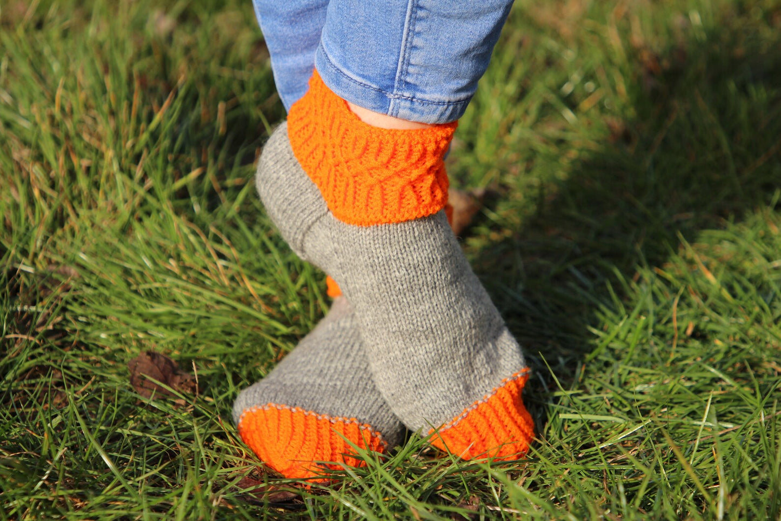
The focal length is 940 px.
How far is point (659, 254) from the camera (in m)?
0.720
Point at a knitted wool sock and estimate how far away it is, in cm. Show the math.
Pixel: (401, 273)
Edge pixels: (305, 98), (505, 457)
Apparent size = sqrt((505 - 305)^2 + (457 - 98)^2) = 411 px
Actual size: about 23.5 cm
Distance from the camera = focal length * actual size / apparent size = 940 * 23.5 / 411 = 53.7 cm
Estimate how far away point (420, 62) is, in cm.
45.9
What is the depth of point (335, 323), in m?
0.604
